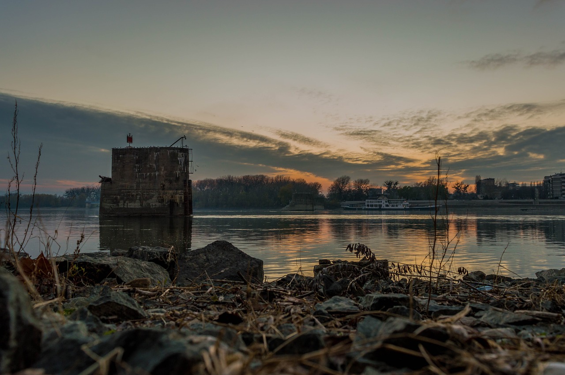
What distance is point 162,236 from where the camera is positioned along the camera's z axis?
21.0m

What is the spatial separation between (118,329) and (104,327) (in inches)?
9.0

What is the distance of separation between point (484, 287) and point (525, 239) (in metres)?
16.2

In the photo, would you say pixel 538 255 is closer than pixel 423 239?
Yes

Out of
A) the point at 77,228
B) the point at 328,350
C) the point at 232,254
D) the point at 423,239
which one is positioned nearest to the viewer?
the point at 328,350

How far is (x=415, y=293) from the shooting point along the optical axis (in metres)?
4.97

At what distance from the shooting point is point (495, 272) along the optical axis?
977cm

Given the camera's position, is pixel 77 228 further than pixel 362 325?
Yes

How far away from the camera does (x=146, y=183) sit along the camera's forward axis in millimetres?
48344

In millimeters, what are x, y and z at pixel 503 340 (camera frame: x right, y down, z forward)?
(1332, 923, 2221)

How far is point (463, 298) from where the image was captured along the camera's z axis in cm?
418

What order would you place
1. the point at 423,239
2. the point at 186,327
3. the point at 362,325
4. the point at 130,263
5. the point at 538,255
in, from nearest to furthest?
the point at 362,325
the point at 186,327
the point at 130,263
the point at 538,255
the point at 423,239

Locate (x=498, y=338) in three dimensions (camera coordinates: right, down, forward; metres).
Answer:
(1.32, 0.93, 2.26)

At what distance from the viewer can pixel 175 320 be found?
2.94m

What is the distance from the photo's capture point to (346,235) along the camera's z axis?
22.0 m

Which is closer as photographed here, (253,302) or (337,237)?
(253,302)

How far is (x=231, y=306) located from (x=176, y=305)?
62 centimetres

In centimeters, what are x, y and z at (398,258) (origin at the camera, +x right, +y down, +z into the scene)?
(389, 238, 1231)

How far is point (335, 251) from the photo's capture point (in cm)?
1428

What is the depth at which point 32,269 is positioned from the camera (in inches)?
173

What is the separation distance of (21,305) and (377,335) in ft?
5.45

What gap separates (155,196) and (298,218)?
19.8 metres

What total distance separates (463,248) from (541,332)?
46.8 feet
